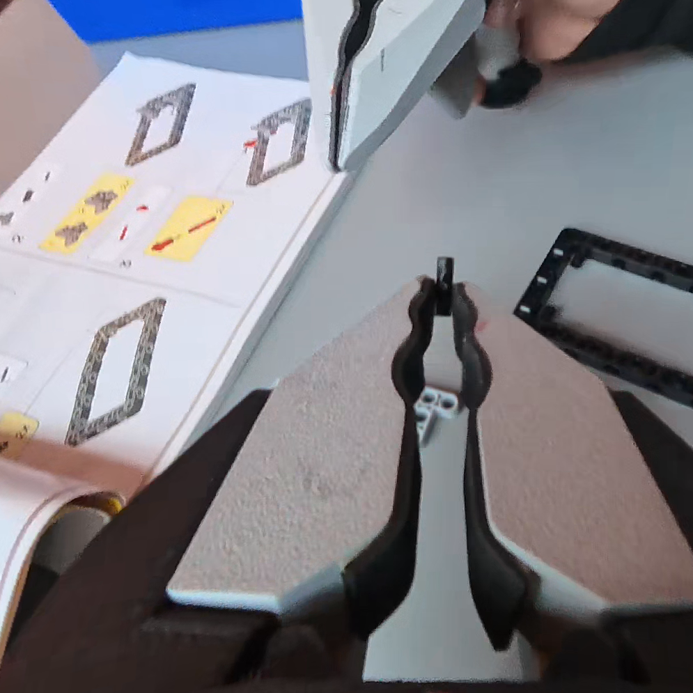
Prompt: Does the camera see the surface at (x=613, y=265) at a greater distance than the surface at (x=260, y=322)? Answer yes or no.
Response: No

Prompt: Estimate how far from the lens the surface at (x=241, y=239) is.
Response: Seen from the camera, the surface at (x=241, y=239) lies at a depth of 0.285 m.

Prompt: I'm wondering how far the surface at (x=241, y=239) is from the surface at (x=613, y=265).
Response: The Euclidean distance from the surface at (x=613, y=265) to the surface at (x=241, y=239) measures 0.175 m.

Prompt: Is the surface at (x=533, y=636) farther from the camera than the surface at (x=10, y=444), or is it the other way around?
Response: Of the surface at (x=533, y=636) and the surface at (x=10, y=444), the one with the larger depth is the surface at (x=10, y=444).

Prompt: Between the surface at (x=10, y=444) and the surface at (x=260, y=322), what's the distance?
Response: The surface at (x=260, y=322) lies at a distance from the surface at (x=10, y=444) of about 0.110 m.

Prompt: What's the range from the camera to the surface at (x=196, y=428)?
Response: The surface at (x=196, y=428) sits 0.239 m from the camera.

